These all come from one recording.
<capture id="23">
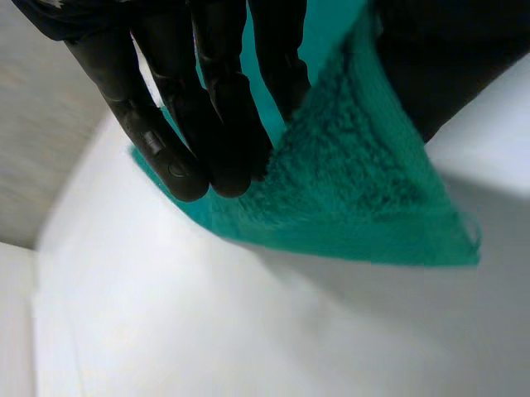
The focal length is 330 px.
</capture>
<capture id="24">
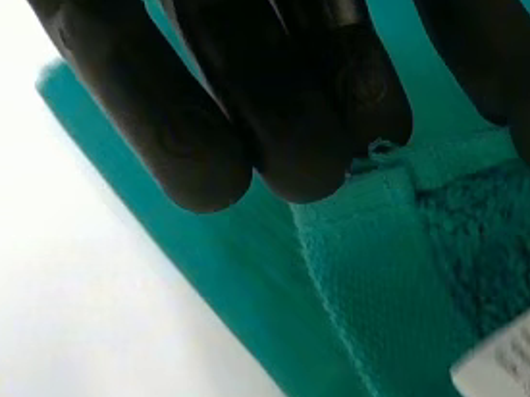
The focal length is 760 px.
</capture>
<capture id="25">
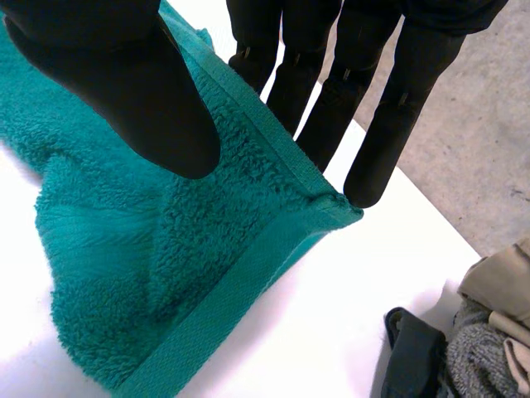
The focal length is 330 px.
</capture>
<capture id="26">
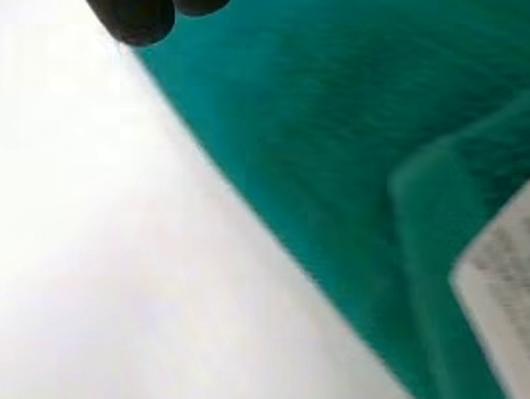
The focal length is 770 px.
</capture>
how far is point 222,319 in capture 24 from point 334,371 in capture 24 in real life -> 39 mm
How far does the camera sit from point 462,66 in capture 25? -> 526 mm
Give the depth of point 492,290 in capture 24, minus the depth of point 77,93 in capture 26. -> -160 mm
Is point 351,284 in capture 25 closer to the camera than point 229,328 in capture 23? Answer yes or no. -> no
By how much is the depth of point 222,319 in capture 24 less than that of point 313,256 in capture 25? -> 82 mm
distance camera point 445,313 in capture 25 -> 345 mm
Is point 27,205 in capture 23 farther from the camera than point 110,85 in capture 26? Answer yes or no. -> yes
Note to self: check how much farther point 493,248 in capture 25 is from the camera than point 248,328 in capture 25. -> 344 mm
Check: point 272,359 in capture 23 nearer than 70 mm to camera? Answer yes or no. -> no
